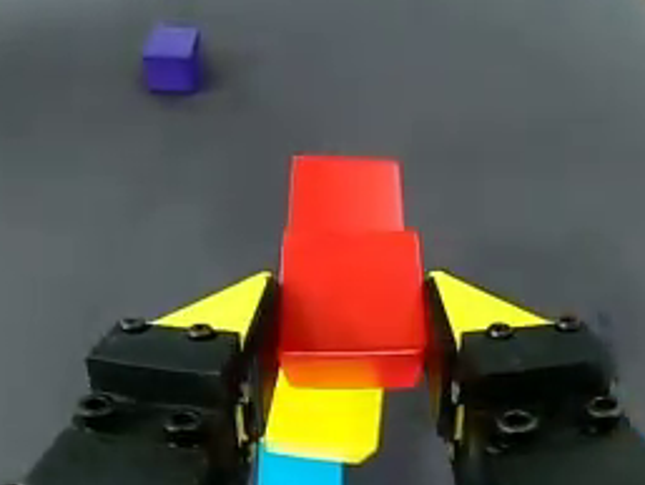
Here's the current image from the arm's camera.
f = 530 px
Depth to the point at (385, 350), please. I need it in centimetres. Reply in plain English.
Roughly 10.5 centimeters.

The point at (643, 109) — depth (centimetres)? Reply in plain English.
Around 33.8 centimeters.

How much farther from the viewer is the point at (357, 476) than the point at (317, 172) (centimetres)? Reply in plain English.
That's about 6.6 centimeters.

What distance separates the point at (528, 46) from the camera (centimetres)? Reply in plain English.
About 36.9 centimeters from the camera.

